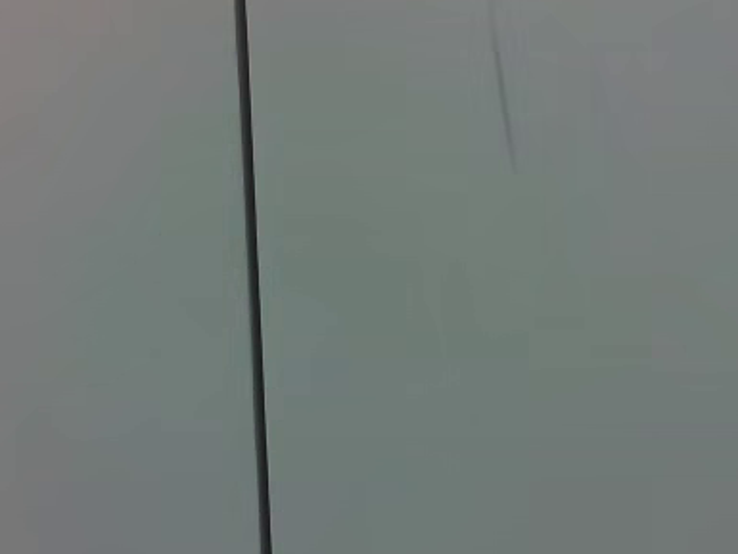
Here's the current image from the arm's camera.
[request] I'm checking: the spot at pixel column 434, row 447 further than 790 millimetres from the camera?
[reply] nope
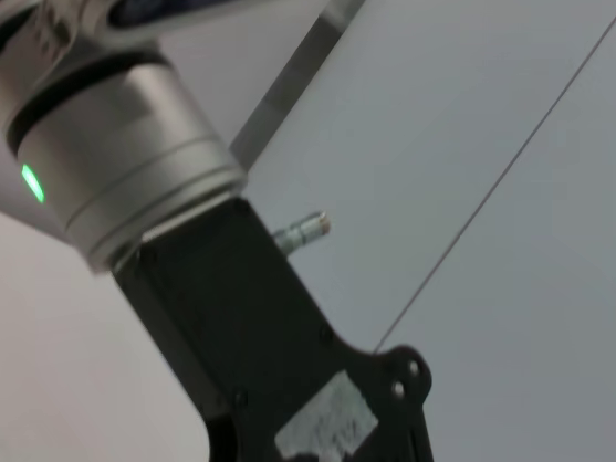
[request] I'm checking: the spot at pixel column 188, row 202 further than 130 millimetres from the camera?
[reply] yep
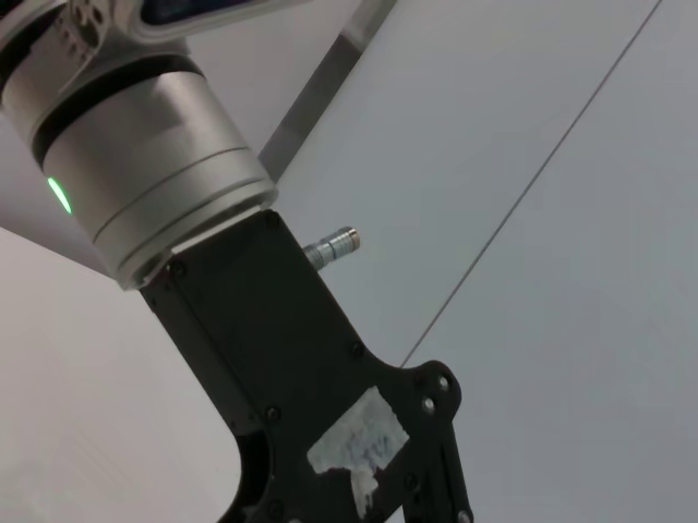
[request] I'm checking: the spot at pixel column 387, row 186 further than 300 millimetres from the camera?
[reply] yep
